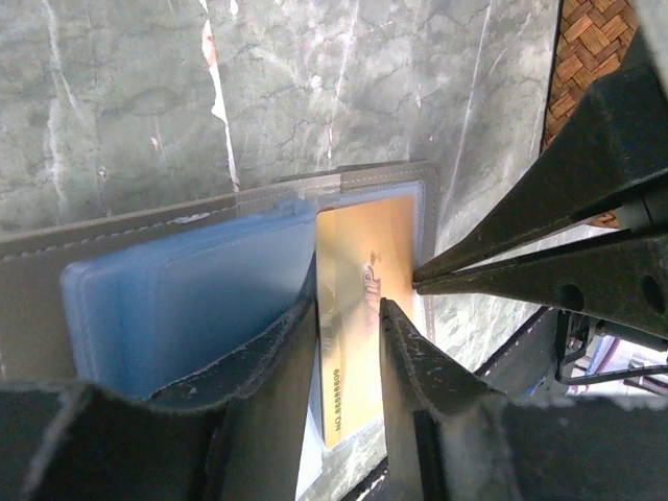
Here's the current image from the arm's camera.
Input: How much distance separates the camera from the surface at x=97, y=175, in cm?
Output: 10 centimeters
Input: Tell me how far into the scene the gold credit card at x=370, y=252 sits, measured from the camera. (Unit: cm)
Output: 16 centimeters
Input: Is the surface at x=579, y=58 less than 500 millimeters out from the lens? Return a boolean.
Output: true
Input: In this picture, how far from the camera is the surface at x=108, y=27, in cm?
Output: 10 centimeters
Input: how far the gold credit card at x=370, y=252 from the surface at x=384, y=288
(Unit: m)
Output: 0.02 meters
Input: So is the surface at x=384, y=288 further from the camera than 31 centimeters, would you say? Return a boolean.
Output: false
